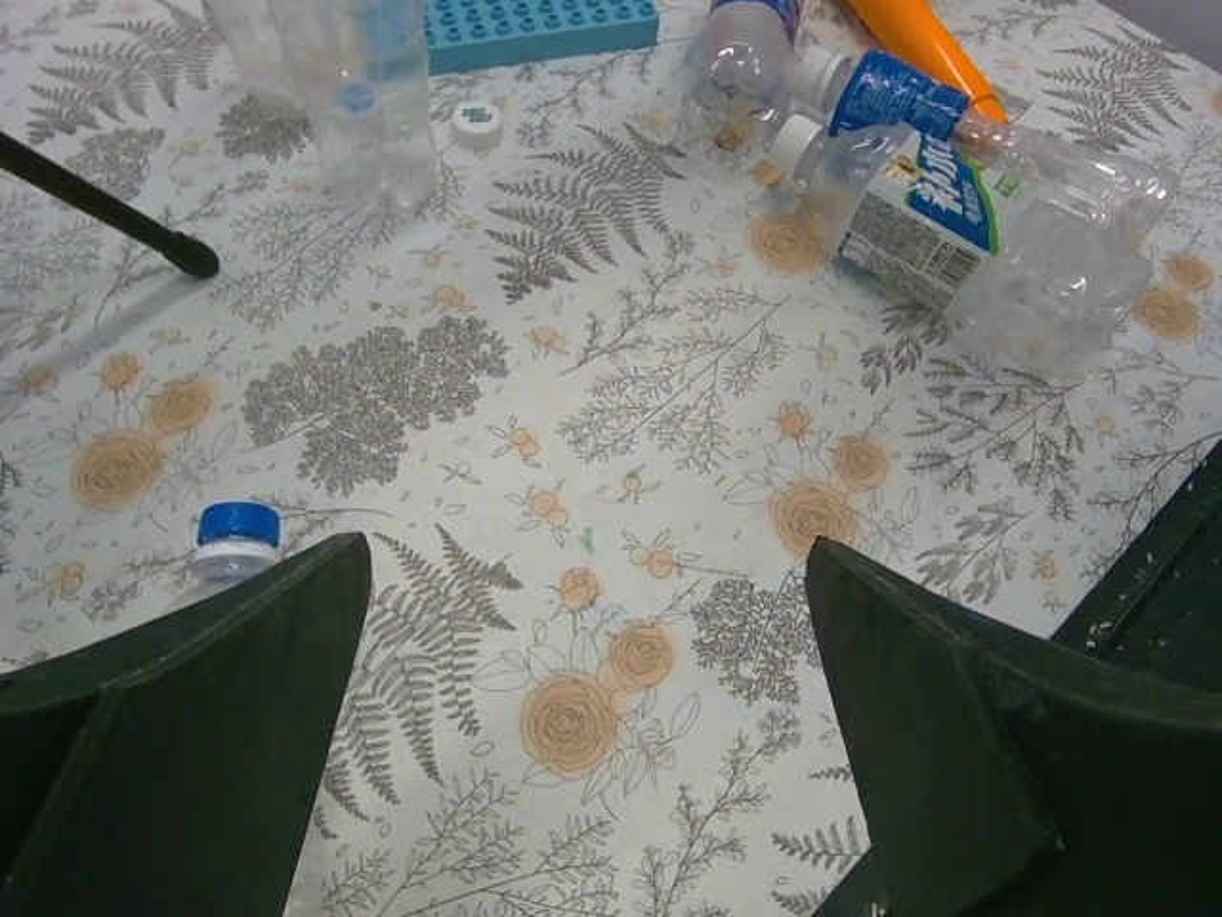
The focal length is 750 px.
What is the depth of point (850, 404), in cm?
38.5
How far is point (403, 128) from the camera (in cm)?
38.8
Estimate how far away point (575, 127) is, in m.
0.462
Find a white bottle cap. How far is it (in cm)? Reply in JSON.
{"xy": [816, 67], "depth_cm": 43.4}
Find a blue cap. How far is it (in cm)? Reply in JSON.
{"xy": [226, 520], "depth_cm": 29.1}
